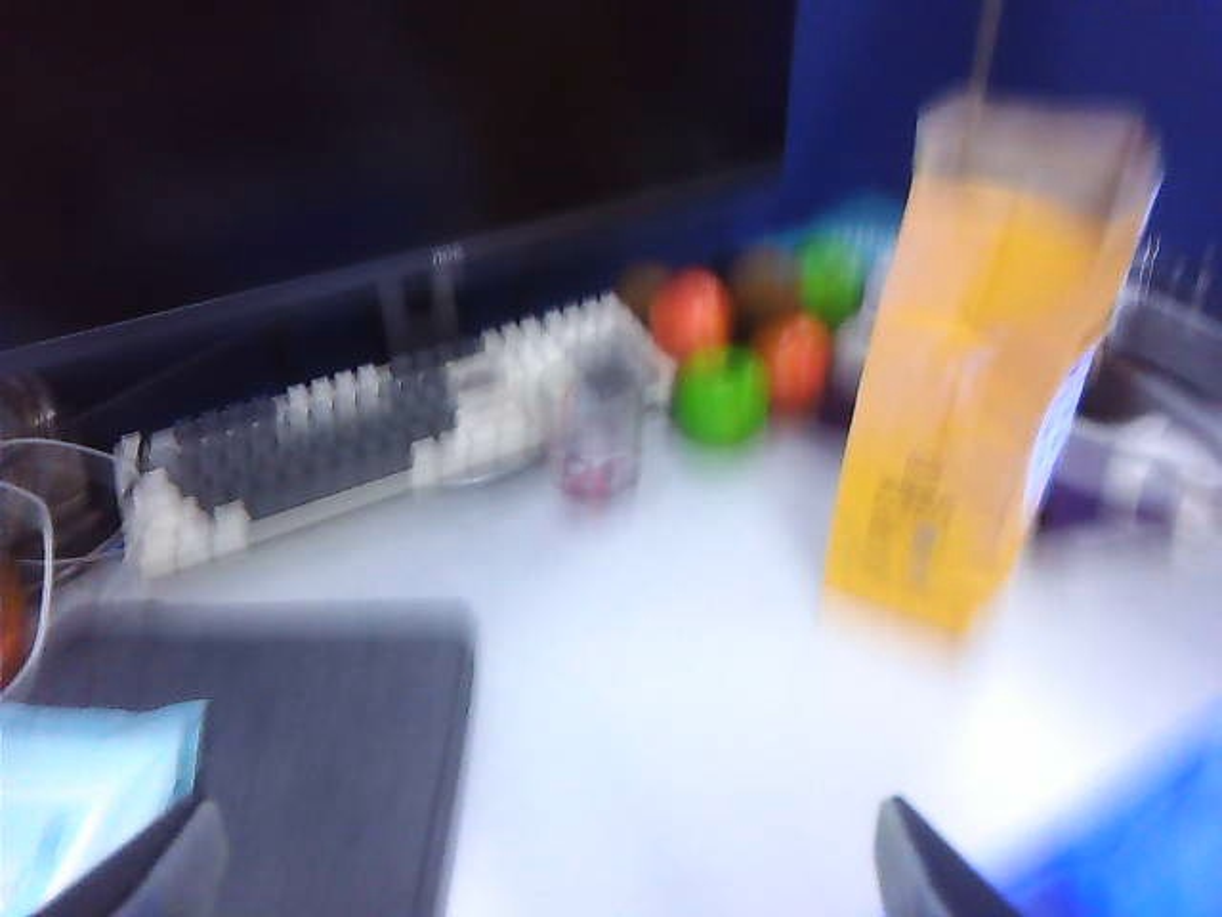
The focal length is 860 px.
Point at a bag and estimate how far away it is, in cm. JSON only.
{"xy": [974, 423], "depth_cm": 47.0}
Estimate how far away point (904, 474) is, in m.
0.513
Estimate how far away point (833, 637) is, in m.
0.564
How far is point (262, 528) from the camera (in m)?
0.627
